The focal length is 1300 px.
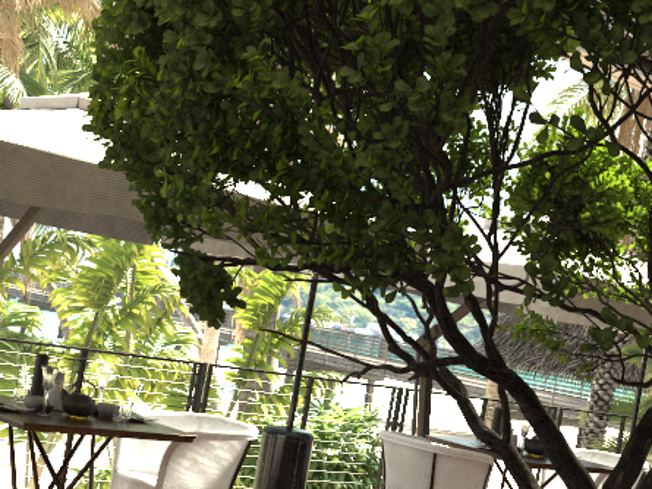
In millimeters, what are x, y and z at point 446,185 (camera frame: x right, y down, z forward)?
(236, -116, 2559)

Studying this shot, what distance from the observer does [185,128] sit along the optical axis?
6.91 ft

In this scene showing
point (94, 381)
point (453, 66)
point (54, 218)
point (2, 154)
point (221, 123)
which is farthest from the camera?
point (94, 381)

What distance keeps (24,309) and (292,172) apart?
41.1 feet

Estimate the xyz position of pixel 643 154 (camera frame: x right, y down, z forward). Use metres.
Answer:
(4.62, -1.30, 18.95)

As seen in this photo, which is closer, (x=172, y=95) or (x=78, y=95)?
(x=172, y=95)

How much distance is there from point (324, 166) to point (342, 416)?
13.7 m

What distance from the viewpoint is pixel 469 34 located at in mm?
3490

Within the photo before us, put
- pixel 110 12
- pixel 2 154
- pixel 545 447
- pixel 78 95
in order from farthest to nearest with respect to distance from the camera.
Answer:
pixel 78 95 > pixel 2 154 > pixel 545 447 > pixel 110 12

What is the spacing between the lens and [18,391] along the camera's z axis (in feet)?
20.3

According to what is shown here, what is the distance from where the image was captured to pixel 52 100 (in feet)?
20.2

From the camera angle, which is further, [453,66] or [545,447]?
[545,447]

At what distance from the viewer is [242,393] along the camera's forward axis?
16064 mm

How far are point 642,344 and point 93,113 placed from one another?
1.39 m

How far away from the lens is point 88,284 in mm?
12898

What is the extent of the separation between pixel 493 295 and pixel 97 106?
1219 millimetres

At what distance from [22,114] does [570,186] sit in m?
2.81

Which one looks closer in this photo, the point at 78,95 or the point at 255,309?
the point at 78,95

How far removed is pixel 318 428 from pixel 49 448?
11.5 feet

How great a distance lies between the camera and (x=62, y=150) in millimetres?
4981

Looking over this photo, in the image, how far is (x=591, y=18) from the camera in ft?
5.49

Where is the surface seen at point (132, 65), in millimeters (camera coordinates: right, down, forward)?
(-346, -320, 2348)

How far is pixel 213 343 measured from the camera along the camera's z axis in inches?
1253
